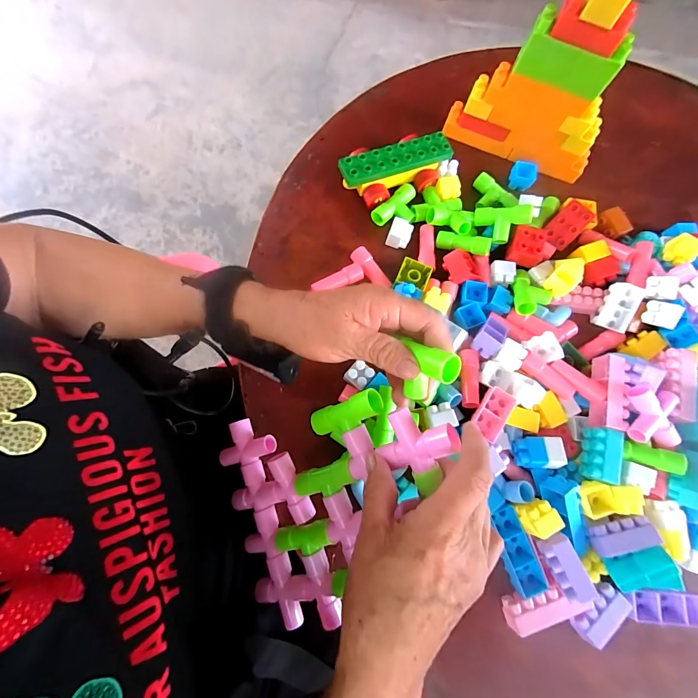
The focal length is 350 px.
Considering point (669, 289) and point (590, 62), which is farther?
point (669, 289)

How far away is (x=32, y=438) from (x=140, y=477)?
6.2 cm

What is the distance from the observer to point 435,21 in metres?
1.204

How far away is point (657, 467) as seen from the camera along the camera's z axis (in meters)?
0.307

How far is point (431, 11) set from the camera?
121.0cm

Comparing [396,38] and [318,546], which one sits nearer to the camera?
[318,546]

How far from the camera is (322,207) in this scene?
402 mm

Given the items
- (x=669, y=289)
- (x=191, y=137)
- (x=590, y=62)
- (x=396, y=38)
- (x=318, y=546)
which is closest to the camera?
(x=318, y=546)

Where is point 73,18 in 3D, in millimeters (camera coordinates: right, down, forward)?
(-841, -1009, 1071)

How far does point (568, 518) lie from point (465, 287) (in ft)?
0.762

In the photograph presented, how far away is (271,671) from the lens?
30.5cm

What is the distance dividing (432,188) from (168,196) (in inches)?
35.49

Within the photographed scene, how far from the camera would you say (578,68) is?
33.3cm

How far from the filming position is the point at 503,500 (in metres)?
0.318

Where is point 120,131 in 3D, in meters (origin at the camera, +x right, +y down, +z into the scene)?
(-0.674, -0.640, 1.033)

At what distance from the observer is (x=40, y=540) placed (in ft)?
0.540

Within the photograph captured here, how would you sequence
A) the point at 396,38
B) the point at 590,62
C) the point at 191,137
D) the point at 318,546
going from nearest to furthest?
1. the point at 318,546
2. the point at 590,62
3. the point at 191,137
4. the point at 396,38

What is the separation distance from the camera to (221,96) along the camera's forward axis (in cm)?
105.1

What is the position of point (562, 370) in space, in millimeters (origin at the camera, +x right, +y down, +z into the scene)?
(205, 21, 336)

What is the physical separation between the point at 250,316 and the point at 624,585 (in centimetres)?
36.9

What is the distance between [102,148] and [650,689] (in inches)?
58.70

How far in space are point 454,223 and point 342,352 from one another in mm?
241
